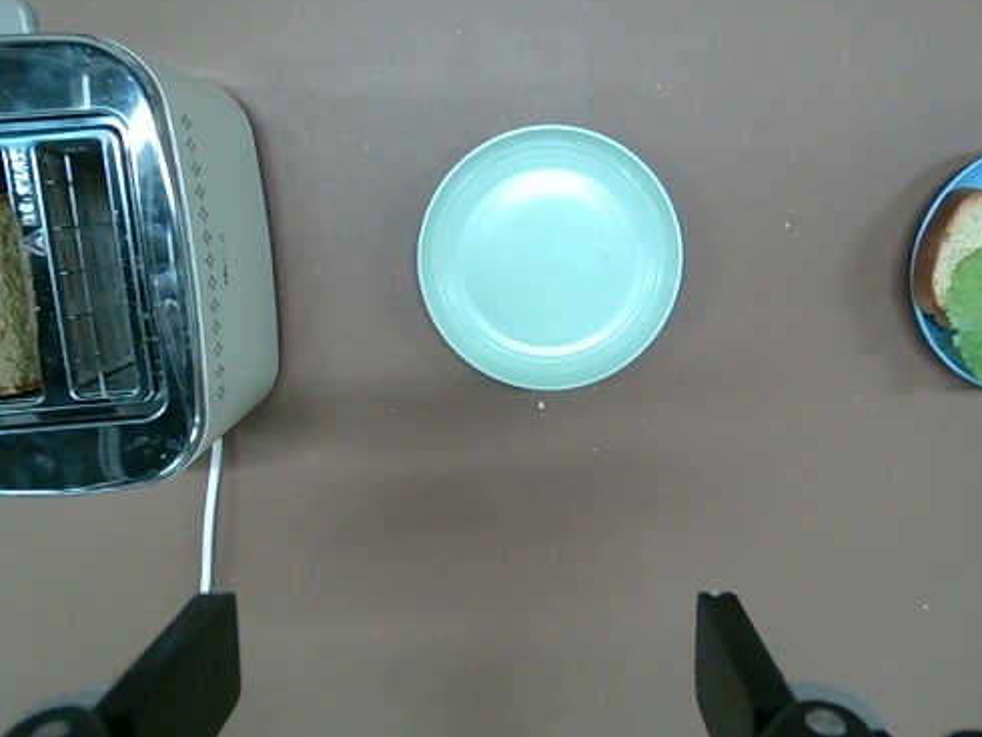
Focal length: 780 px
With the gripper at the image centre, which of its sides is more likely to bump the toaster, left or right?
left

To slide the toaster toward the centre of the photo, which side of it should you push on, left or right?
left

